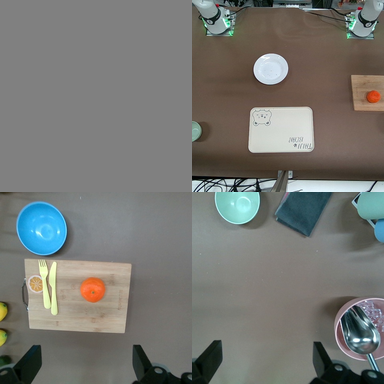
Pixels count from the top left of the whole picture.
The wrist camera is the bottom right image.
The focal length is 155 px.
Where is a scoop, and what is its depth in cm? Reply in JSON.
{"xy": [359, 334], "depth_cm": 45.2}
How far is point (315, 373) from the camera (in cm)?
58.7
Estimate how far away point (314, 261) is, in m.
0.49
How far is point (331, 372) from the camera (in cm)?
10.0
